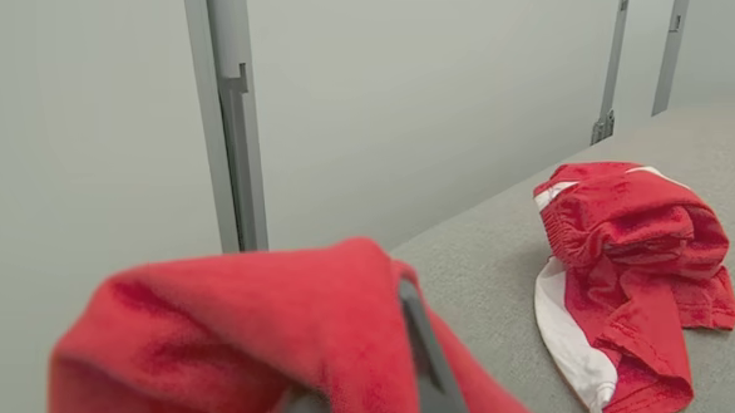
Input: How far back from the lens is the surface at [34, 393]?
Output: Roughly 620 millimeters.
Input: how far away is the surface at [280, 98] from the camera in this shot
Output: Roughly 770 millimeters.
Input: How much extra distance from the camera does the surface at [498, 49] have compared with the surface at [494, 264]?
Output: Roughly 546 millimeters.
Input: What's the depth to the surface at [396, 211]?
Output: Roughly 1017 millimeters.
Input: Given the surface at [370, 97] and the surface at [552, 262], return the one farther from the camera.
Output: The surface at [370, 97].
